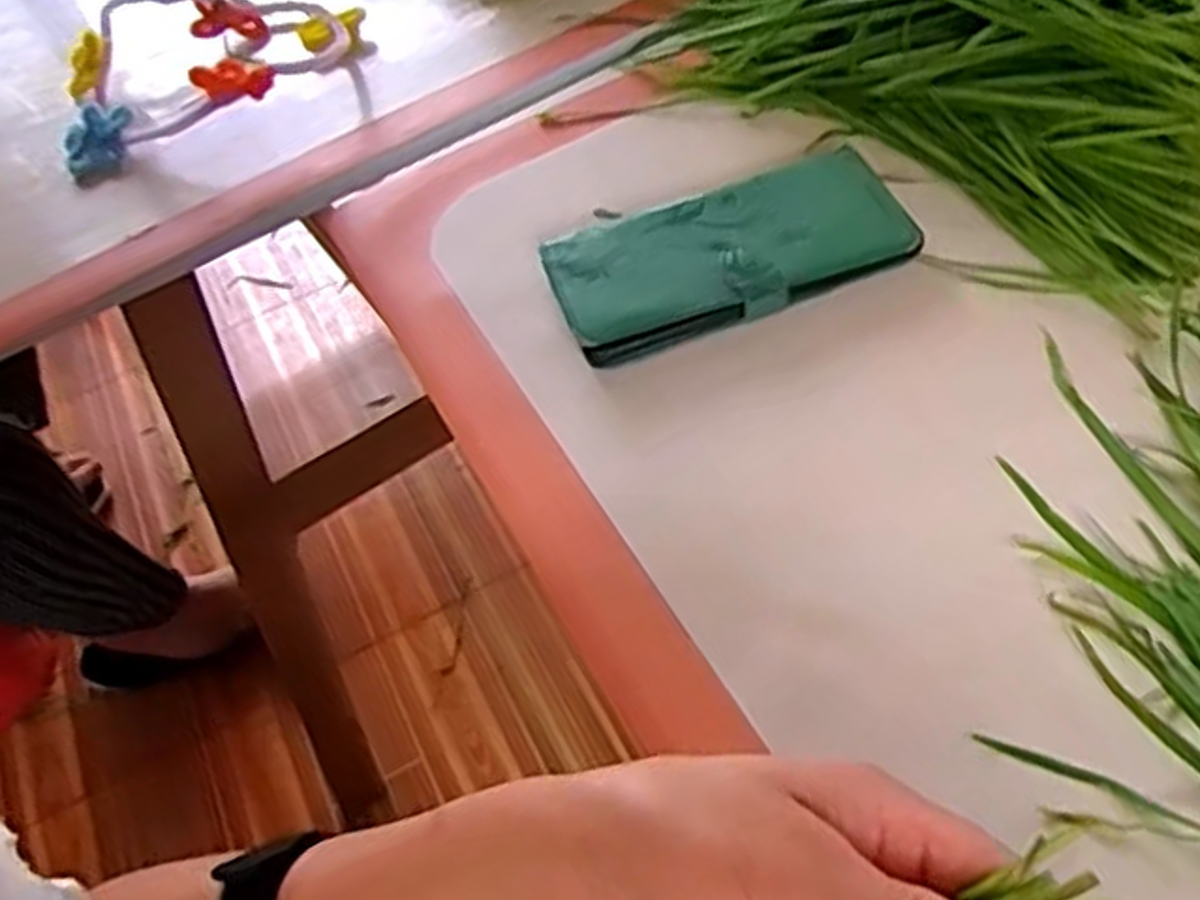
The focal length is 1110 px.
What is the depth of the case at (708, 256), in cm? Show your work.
Edges: (561, 312), (896, 198)
Real size: about 16.1 cm
Size in pixels = sqrt((896 - 561)^2 + (312 - 198)^2) = 354 px
Depth = focal length * real size / size in pixels = 1110 * 16.1 / 354 = 50.5 cm
